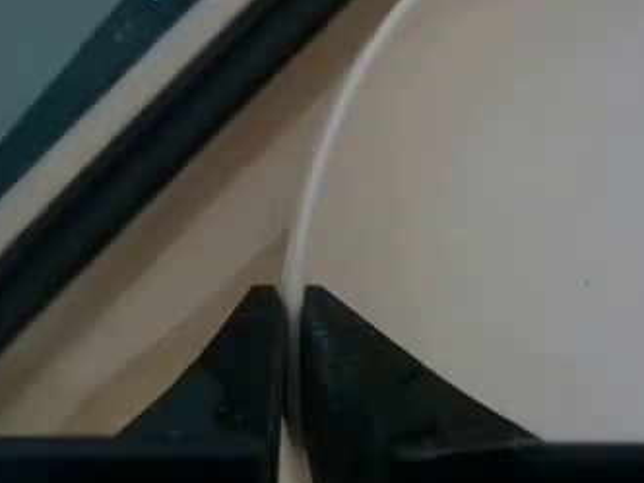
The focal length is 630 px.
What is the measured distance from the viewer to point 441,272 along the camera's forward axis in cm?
13.8

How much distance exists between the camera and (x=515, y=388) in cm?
14.3

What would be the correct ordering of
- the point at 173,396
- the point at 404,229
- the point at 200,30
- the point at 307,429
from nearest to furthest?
the point at 173,396, the point at 307,429, the point at 404,229, the point at 200,30

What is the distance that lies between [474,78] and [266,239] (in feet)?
0.30

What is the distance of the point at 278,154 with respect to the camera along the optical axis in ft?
0.68

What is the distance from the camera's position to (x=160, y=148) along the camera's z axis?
197mm

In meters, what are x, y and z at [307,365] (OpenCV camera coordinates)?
(-0.002, 0.017, 0.089)

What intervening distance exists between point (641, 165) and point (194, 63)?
125 mm

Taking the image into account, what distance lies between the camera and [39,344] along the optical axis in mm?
202

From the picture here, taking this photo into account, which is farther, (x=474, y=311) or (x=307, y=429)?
(x=474, y=311)

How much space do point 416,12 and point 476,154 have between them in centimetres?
3.4

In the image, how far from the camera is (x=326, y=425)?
0.08m

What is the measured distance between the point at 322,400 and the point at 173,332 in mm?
130

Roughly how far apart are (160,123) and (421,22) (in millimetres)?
98

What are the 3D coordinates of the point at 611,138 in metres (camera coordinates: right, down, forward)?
(0.065, -0.024, 0.151)

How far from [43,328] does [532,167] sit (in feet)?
0.52

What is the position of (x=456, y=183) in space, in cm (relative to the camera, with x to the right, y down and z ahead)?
(2.8, -1.3, 13.9)

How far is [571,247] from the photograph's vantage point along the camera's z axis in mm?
148

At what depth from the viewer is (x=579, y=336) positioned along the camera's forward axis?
0.15 meters

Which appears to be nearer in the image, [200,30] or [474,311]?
[474,311]

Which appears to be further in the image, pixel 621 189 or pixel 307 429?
pixel 621 189

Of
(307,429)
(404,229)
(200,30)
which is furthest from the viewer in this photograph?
(200,30)

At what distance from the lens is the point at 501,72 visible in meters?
0.14
